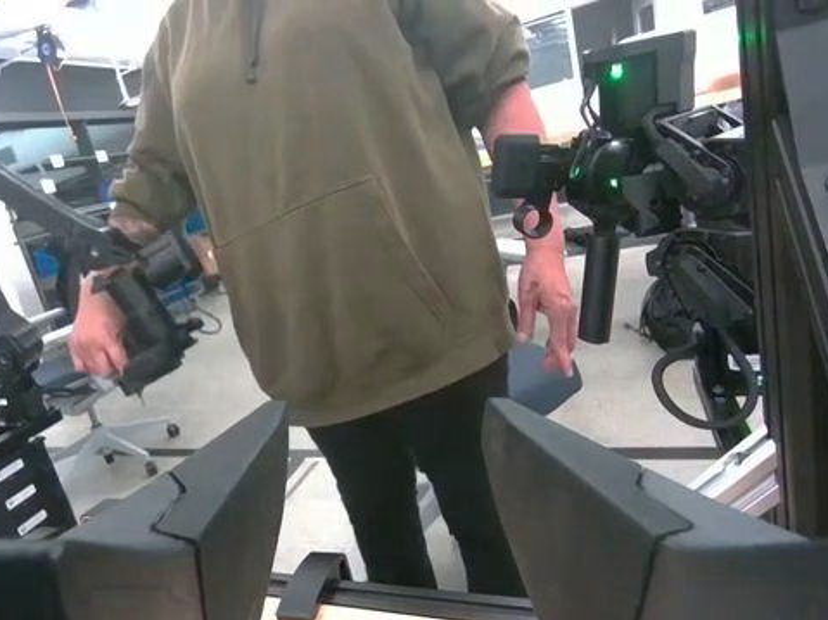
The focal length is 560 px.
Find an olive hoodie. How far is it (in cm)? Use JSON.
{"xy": [320, 97], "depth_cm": 54.8}
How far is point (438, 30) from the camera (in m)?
0.558
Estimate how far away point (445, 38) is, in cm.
55.9
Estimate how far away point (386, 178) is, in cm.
56.4
